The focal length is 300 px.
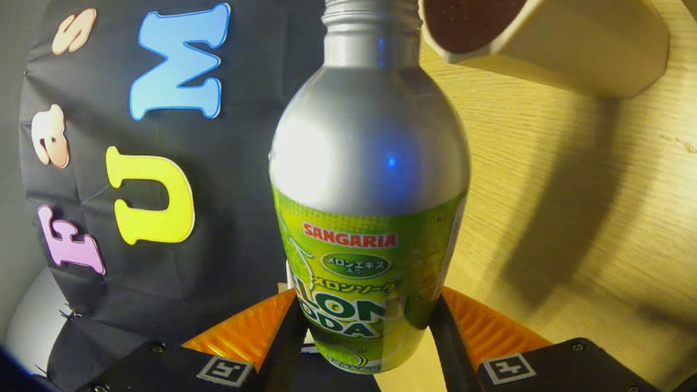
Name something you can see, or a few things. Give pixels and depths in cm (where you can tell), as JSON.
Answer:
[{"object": "bottle", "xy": [369, 180], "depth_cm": 7.0}, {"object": "cup", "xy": [552, 15]}, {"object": "bench", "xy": [644, 198]}]

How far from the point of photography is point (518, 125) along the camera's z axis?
6.73 inches

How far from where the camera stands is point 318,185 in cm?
7.3

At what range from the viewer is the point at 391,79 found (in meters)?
0.07

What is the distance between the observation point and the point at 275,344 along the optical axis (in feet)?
0.32

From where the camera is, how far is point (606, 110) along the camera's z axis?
103 millimetres

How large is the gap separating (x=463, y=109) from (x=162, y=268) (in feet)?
3.00

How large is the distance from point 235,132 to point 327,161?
68.9cm

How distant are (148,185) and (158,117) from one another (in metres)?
0.22

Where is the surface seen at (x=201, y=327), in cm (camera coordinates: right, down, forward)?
(-50.8, 53.3, 82.2)

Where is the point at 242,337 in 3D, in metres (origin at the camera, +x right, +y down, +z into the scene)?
(-0.042, 0.065, 0.098)

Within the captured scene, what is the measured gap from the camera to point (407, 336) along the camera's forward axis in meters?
0.12

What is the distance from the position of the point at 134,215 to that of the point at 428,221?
887mm

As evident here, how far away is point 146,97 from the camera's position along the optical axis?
1.945 feet

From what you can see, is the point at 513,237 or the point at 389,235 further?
the point at 513,237

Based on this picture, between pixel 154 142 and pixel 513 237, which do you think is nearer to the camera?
pixel 513 237

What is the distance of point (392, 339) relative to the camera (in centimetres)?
11.3
